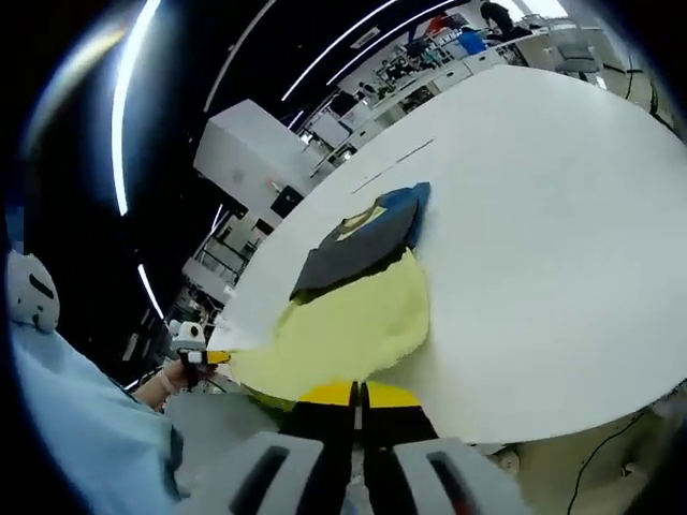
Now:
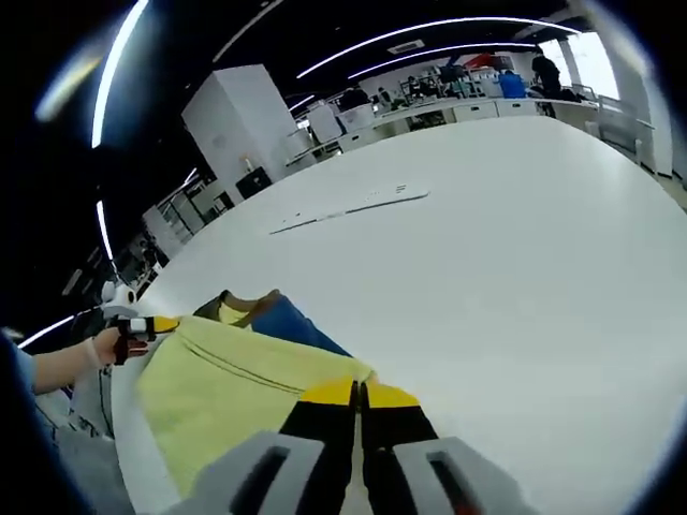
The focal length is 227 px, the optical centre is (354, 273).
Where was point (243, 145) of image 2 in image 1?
[262, 172]
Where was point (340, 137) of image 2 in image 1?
[349, 138]
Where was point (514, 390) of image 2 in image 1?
[481, 163]
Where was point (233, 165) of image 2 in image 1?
[260, 193]
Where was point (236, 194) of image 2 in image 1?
[273, 217]
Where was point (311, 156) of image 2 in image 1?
[328, 163]
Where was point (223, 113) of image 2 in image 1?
[234, 150]
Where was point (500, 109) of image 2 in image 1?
[471, 67]
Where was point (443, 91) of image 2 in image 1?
[417, 66]
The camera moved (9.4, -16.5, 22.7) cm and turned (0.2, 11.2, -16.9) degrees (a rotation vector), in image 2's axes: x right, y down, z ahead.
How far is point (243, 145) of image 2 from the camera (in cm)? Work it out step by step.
Match in image 1: (262, 172)
Lens distortion: too large to triangulate
Estimated depth: about 219.5 cm
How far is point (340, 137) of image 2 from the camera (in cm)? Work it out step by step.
Match in image 1: (349, 138)
Lens distortion: too large to triangulate
Estimated depth: about 193.3 cm
